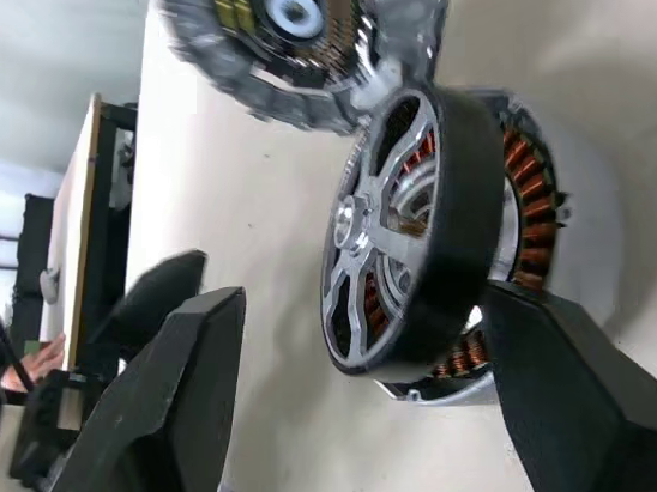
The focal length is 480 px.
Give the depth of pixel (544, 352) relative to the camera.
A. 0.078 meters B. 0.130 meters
A.
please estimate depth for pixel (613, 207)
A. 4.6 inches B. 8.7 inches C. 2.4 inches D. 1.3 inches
A.
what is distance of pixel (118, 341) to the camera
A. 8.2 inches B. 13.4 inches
A.
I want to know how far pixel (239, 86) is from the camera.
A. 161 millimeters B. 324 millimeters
A.
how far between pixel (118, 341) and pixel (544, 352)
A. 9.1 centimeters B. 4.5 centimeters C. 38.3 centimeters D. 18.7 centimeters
D.
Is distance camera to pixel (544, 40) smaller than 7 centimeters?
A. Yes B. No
B.
